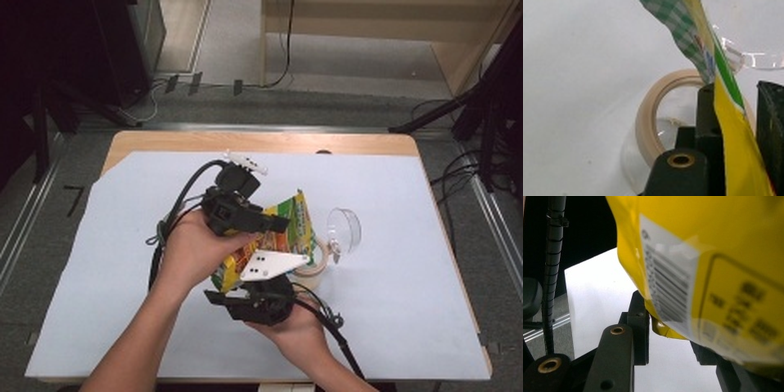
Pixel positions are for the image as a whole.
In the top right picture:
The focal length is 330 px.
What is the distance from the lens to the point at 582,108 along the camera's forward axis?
11.68 inches

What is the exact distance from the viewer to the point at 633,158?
288 mm

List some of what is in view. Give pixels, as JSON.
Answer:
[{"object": "clear round plastic dish", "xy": [768, 6]}]

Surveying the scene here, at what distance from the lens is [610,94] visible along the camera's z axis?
1.007ft

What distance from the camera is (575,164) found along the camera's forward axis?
10.91 inches

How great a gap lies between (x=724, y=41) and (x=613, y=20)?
15.5 cm

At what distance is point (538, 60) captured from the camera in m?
0.31

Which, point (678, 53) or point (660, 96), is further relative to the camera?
point (678, 53)

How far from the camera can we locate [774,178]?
83 millimetres

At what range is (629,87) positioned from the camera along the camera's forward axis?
31.4 centimetres

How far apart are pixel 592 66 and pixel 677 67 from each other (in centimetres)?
8.1

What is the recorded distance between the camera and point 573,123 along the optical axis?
0.951 ft

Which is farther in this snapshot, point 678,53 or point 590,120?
point 678,53

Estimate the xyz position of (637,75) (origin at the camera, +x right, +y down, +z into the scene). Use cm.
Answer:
(-1.4, -2.2, 32.0)

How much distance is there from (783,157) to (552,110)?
0.24m

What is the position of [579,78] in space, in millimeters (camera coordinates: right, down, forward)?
(-63, -17, 308)

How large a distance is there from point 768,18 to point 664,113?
0.469 ft
